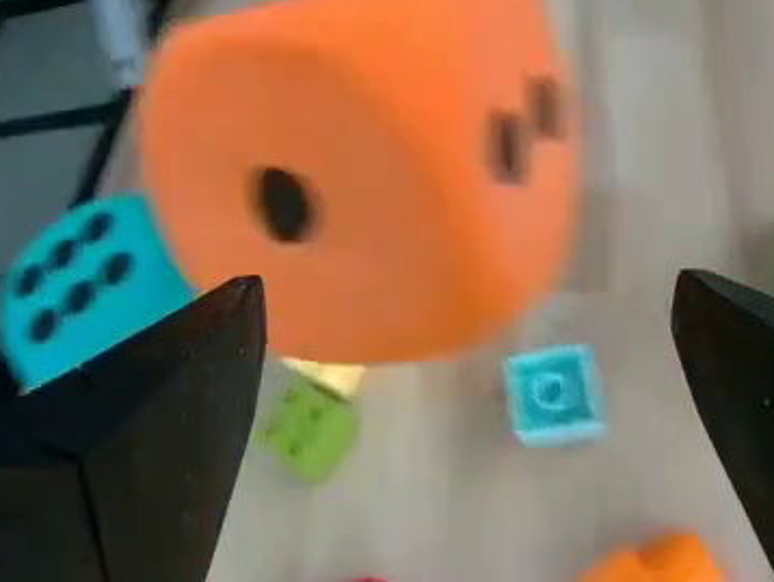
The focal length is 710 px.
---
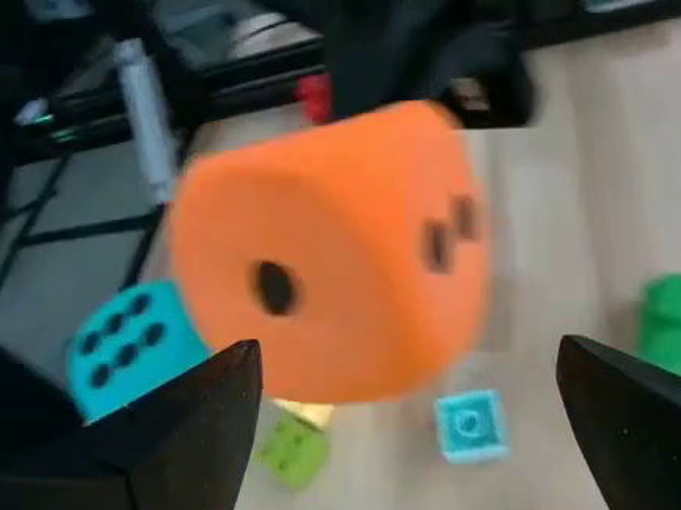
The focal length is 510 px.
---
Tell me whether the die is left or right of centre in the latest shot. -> left
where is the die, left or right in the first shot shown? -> left
